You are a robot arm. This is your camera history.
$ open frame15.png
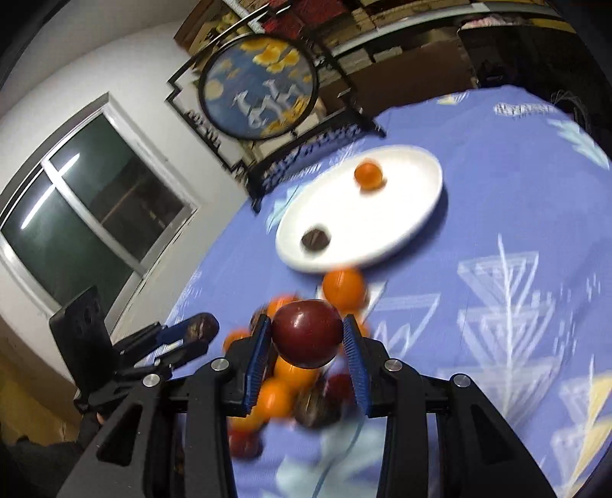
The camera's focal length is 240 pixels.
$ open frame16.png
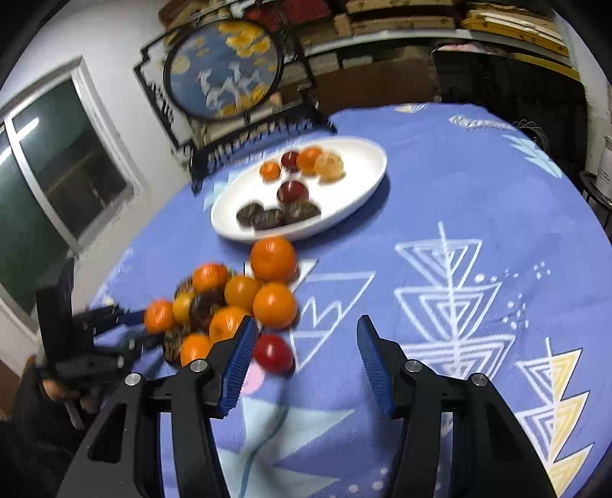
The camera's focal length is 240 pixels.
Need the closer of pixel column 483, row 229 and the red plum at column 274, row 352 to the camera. The red plum at column 274, row 352, by the look of it.
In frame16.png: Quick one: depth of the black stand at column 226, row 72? That's 417 mm.
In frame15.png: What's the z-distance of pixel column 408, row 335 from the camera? Close to 185 mm.
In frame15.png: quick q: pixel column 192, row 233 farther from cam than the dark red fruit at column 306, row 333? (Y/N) Y
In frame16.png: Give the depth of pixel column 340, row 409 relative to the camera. Roughly 131 mm from the viewpoint.
